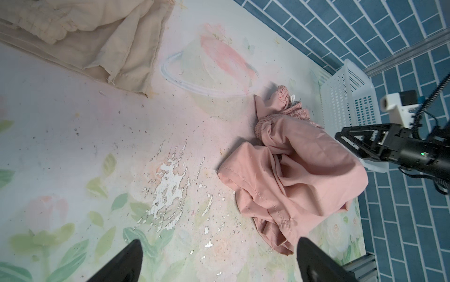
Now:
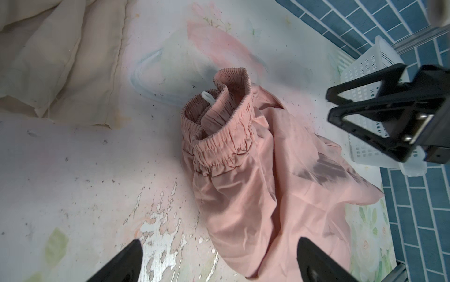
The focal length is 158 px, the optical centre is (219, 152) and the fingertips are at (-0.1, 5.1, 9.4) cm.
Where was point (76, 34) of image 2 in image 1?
[132, 36]
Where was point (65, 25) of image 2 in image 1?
[127, 30]
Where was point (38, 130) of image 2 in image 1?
[104, 91]
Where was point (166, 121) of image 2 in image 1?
[182, 99]
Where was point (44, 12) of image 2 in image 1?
[116, 21]
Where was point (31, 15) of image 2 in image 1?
[110, 22]
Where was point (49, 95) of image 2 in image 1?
[117, 70]
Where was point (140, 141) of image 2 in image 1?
[164, 110]
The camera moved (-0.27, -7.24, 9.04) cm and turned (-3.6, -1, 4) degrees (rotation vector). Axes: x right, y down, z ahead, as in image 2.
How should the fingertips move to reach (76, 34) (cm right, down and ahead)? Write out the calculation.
Match in image 1: (132, 36)
Lens distortion: small
With the camera's turn undone = (132, 36) rotated by (3.6, 1, -4) degrees = (123, 28)
Parallax in x = 123 − 76 = 47 px
Pixels from centre = 123 − 219 = -96 px
Depth = (focal length × move right − pixels from centre × move ahead) / parallax = (158 × (-0.27) − (-96) × 9.04) / 47 = (-42.66 − (-867.84)) / 47 = 825.18 / 47 = 17.6 cm
Right of the camera ≈ -15.8 cm
Down from the camera ≈ -12.3 cm
From the fingertips = (right, down, depth) − fingertips = (-15.8, -12.3, 17.6) − (-0.1, 5.1, 9.4) = (-15.7, -17.4, 8.2) cm
Between the fingers? no
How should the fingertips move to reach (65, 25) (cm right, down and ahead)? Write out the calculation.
Match in image 1: (127, 30)
Lens distortion: small
With the camera's turn undone = (127, 30) rotated by (3.6, 1, -4) degrees = (117, 22)
Parallax in x = 117 − 65 = 52 px
Pixels from centre = 117 − 219 = -102 px
Depth = (focal length × move right − pixels from centre × move ahead) / parallax = (158 × (-0.27) − (-102) × 9.04) / 52 = (-42.66 − (-922.08)) / 52 = 879.42 / 52 = 16.9 cm
Right of the camera ≈ -16.4 cm
Down from the camera ≈ -12.7 cm
From the fingertips = (right, down, depth) − fingertips = (-16.4, -12.7, 16.9) − (-0.1, 5.1, 9.4) = (-16.3, -17.8, 7.5) cm
Between the fingers? no
